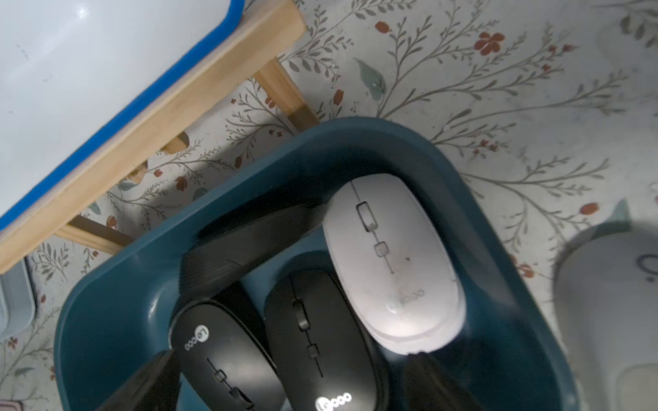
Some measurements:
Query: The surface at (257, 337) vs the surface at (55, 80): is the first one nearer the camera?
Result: no
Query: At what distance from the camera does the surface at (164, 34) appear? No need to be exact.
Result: 11 cm or so.
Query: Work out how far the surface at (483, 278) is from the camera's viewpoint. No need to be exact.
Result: 14 cm, roughly.
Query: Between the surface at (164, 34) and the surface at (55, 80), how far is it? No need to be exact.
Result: Close to 5 cm.
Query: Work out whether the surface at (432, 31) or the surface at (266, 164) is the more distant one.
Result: The surface at (432, 31) is the farther one.
